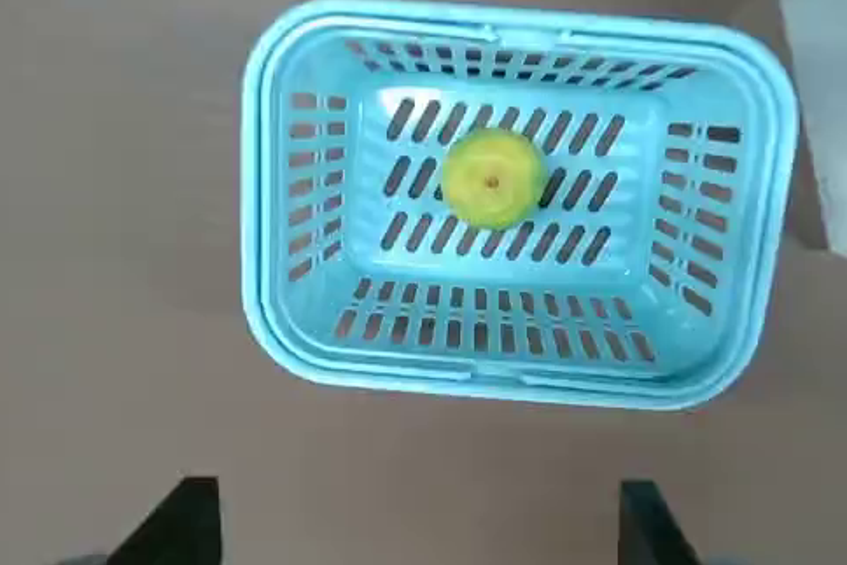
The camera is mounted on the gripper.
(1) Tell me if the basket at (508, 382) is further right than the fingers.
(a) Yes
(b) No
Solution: (a) Yes
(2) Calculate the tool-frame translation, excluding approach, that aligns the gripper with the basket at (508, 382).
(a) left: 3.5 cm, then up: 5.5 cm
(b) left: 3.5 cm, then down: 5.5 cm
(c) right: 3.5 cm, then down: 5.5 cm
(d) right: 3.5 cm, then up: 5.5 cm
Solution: (c) right: 3.5 cm, then down: 5.5 cm
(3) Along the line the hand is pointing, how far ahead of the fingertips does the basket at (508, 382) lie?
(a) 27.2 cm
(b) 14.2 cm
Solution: (a) 27.2 cm
